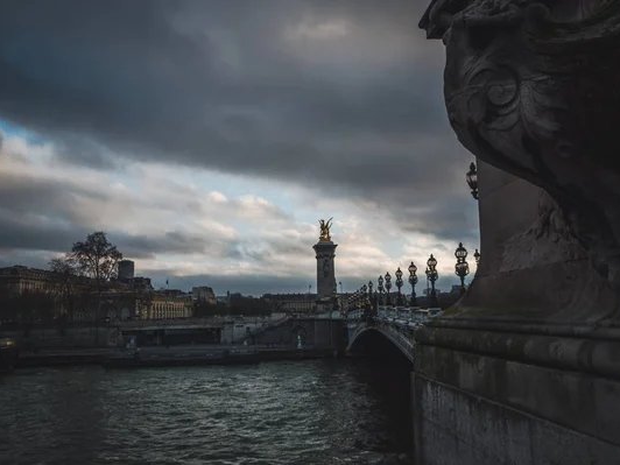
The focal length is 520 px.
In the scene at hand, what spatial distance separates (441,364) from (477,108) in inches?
146

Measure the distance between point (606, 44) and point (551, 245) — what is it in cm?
244

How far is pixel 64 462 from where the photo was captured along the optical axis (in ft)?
50.7

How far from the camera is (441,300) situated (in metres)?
40.3

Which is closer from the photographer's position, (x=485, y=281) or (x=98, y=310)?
(x=485, y=281)

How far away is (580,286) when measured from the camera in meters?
4.81

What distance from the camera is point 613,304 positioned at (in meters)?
4.11

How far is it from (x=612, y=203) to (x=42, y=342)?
69.4 m

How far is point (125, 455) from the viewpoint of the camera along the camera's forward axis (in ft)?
52.5

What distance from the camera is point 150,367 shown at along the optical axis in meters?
45.3

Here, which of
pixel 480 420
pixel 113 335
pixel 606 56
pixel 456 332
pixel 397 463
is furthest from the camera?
pixel 113 335

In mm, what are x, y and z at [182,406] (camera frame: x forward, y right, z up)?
(24889, -6148, -8365)

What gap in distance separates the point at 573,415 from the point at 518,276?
2234mm

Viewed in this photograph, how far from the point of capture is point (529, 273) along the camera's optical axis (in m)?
5.87

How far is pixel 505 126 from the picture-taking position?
428 cm

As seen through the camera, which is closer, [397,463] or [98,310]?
[397,463]

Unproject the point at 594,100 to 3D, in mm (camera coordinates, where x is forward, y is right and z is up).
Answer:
(3752, 2068, 955)

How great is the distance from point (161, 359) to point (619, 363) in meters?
46.8

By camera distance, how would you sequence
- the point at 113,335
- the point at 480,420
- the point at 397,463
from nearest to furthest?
the point at 480,420 < the point at 397,463 < the point at 113,335

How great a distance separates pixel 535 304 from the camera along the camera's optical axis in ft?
18.1

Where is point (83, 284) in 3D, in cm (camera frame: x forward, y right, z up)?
(7081, -3106, -719)

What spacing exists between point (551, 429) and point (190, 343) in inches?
3109

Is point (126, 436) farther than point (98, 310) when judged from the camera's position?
No
